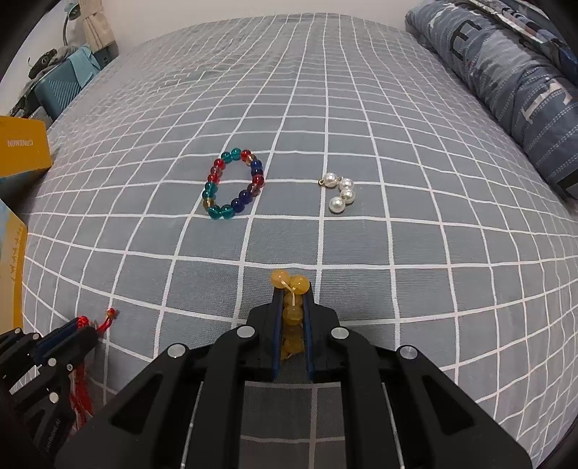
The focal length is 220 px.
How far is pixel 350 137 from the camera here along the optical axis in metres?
0.21

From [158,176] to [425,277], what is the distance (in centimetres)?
24.6

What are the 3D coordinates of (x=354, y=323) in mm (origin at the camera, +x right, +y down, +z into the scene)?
(35, 52, 120)

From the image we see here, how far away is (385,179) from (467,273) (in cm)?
10.5

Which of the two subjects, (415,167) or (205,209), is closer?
(205,209)

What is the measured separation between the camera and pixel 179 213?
0.524ft

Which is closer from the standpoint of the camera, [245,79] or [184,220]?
[184,220]

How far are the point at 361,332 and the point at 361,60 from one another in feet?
1.84

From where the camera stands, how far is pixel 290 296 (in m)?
0.10

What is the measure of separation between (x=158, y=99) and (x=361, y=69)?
412mm

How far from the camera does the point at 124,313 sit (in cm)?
11.6

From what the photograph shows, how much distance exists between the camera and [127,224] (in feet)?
0.51

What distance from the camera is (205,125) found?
0.23 meters

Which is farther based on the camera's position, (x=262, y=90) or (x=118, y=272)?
(x=262, y=90)

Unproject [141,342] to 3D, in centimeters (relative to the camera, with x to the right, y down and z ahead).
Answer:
(-10.1, 7.1, 10.7)

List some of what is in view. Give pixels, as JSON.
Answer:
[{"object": "multicoloured glass bead bracelet", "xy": [234, 184]}, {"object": "yellow bead bracelet", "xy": [291, 283]}, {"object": "folded blue-grey quilt", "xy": [506, 79]}]

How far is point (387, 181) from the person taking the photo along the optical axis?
0.18 metres

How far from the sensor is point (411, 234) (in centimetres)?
15.0
